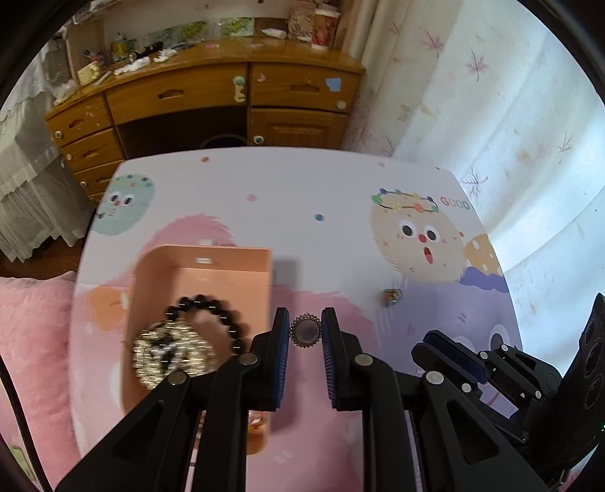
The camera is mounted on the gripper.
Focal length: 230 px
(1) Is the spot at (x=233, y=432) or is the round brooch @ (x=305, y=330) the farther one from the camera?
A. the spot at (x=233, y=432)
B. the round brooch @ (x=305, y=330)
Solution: B.
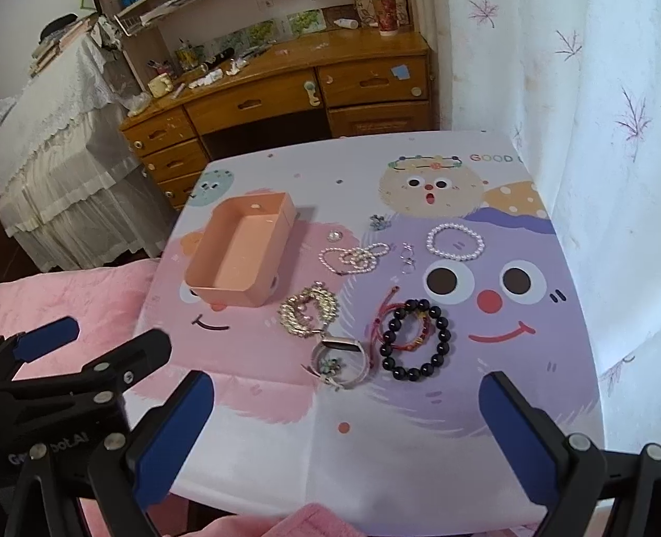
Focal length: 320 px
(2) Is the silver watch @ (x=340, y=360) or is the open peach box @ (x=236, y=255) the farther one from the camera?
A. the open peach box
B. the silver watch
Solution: A.
